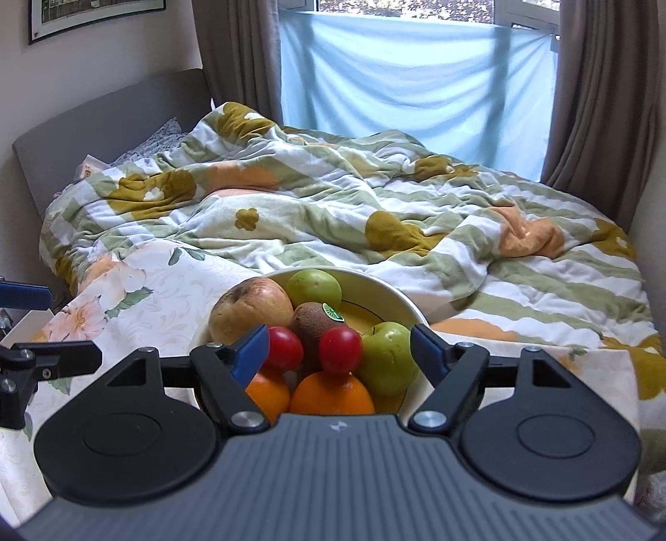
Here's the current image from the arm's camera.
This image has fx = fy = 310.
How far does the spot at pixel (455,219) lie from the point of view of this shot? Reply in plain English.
About 71.4cm.
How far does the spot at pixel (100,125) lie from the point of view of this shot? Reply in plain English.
About 90.5cm.
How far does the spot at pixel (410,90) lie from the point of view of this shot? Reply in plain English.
About 117.7cm.
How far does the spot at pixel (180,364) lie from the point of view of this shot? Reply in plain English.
About 8.2cm.
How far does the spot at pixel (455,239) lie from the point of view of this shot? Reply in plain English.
About 59.1cm.
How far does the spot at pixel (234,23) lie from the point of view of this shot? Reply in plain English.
About 106.5cm.
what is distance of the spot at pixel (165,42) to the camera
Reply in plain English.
It's roughly 108.2cm from the lens.
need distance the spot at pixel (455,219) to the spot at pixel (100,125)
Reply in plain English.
About 135.1cm, straight-line.
